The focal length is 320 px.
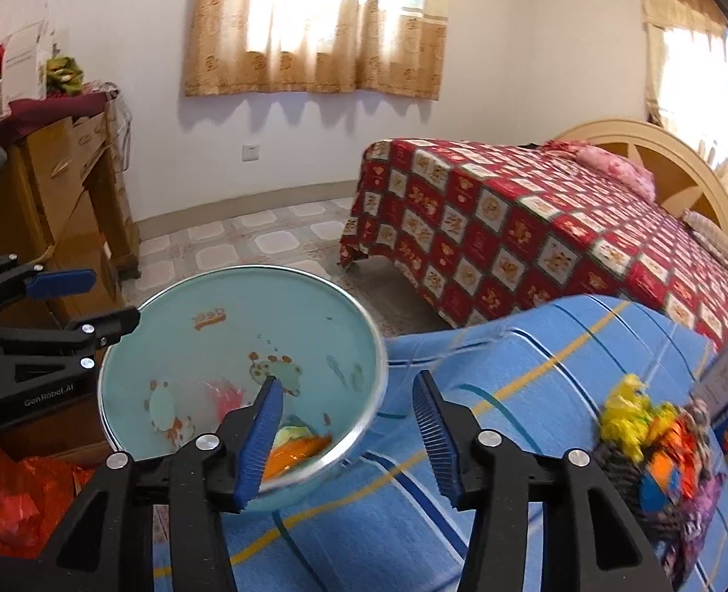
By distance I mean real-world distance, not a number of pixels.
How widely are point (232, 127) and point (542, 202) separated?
4.692ft

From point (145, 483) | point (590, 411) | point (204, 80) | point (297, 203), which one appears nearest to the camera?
point (145, 483)

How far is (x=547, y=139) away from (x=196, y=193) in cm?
262.9

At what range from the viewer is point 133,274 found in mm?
1125

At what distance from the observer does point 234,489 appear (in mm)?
59

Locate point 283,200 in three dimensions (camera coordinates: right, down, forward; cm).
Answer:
(-46.5, -56.2, 177.1)

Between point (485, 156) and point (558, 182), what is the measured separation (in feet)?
0.908

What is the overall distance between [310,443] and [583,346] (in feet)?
0.967

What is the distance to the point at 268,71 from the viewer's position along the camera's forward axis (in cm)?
116.8

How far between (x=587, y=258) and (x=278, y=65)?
146.6 centimetres

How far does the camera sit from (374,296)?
123.8 cm

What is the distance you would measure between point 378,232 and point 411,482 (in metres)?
0.997

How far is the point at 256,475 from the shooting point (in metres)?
0.076

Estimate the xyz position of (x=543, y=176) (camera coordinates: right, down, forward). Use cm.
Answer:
(60.7, -39.9, 89.1)

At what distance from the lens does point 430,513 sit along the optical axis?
132 millimetres

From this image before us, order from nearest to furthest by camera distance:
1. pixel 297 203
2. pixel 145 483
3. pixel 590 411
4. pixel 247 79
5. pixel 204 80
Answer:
1. pixel 145 483
2. pixel 590 411
3. pixel 204 80
4. pixel 247 79
5. pixel 297 203

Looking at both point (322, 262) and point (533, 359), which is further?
point (322, 262)

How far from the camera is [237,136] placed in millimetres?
1386

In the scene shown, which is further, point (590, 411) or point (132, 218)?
point (132, 218)

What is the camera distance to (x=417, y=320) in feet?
3.789

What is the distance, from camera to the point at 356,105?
5.374 ft

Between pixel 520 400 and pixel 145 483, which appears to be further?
pixel 520 400

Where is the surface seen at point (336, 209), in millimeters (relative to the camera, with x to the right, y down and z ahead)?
(-156, -510, 1823)
